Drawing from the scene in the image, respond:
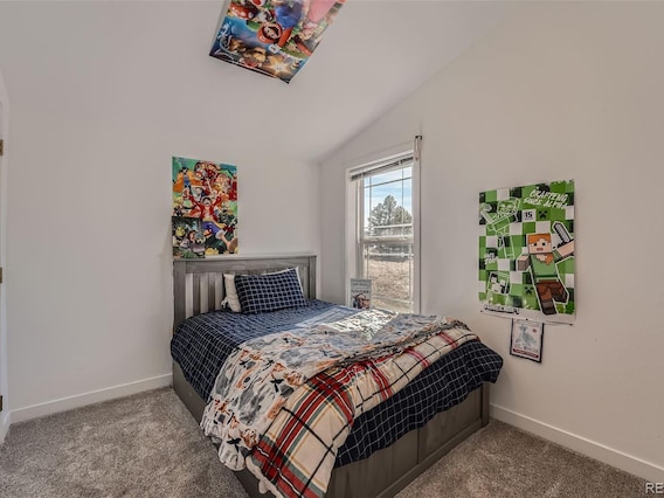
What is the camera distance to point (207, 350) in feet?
7.09

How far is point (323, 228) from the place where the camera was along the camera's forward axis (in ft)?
12.3

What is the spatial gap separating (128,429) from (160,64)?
7.65 ft

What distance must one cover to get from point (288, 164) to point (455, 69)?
1785mm

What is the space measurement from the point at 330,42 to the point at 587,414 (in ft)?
9.01

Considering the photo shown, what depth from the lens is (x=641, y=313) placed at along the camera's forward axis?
167 centimetres

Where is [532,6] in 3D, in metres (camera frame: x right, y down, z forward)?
(1.27, -1.53, 2.08)

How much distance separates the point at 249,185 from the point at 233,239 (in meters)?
0.54

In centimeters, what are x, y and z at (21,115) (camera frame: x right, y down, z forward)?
(-202, -87, 230)

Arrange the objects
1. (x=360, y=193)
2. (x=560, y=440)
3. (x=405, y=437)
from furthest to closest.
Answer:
(x=360, y=193) > (x=560, y=440) > (x=405, y=437)

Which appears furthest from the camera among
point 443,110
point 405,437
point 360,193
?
point 360,193

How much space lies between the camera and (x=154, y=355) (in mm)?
2814

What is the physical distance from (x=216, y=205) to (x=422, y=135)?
6.10 ft

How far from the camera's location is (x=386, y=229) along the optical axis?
316 centimetres

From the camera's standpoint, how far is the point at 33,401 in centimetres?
237

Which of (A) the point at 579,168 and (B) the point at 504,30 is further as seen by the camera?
(B) the point at 504,30

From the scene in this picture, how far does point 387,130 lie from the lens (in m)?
2.97

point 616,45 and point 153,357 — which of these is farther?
point 153,357

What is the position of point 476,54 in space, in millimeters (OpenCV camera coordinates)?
(1030, -1385, 2355)

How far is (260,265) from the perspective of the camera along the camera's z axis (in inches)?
128

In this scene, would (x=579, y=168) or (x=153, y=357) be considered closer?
(x=579, y=168)

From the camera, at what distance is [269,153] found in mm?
3374

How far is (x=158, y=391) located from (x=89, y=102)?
219 centimetres
